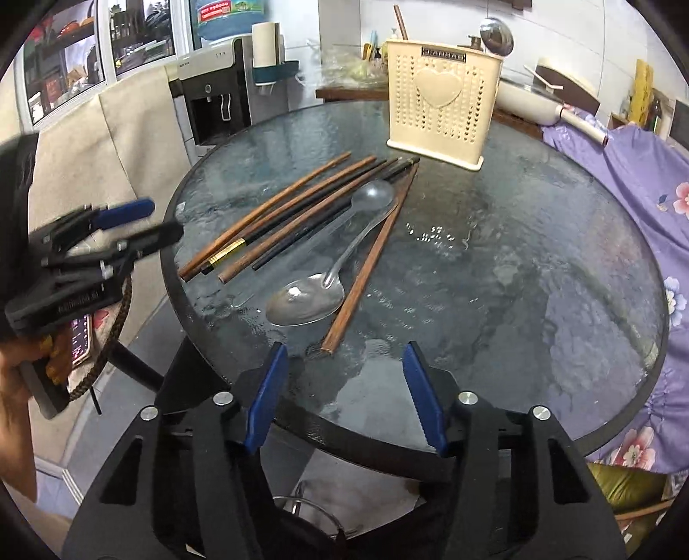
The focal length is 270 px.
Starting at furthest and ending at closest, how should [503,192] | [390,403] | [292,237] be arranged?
[503,192]
[292,237]
[390,403]

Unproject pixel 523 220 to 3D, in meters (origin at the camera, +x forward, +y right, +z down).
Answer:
(0.223, 0.185, -0.059)

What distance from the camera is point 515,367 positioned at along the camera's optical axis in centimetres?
12.7

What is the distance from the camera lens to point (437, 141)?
29.4 cm

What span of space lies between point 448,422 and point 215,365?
0.123 metres

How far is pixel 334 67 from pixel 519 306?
98.4cm

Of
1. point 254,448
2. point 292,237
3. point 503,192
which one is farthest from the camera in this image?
point 503,192

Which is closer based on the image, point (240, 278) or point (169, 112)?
point (240, 278)

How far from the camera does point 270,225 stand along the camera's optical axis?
0.703ft

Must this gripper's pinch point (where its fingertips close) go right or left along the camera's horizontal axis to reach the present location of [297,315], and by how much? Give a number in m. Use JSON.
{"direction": "left", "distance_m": 0.029}

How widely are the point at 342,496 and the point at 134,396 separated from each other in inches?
32.67

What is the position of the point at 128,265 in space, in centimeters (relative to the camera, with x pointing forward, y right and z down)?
(11.7, -12.5, -0.7)

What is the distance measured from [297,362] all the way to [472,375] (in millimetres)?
98

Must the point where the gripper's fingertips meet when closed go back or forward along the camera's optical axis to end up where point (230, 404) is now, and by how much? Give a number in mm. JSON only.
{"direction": "back", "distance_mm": 57}

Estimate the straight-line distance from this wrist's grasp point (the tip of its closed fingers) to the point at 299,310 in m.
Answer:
0.043

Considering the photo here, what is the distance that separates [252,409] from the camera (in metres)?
0.073

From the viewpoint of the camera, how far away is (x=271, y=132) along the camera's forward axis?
41.3 centimetres

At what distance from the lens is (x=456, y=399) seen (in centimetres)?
7.2

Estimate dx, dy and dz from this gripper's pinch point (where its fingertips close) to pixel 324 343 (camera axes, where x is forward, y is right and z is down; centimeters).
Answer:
(0.9, -1.2, -0.2)

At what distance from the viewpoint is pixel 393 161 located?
0.301 meters

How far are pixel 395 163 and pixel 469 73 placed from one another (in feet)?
0.490

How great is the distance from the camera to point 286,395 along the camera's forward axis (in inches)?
4.94

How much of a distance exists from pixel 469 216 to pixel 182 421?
0.834ft

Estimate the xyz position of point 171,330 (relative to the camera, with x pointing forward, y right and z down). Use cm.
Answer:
(93.6, -72.6, 22.1)

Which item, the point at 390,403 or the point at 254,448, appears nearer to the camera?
the point at 254,448

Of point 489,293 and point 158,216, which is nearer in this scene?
point 489,293

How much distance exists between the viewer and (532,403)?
11.1 centimetres
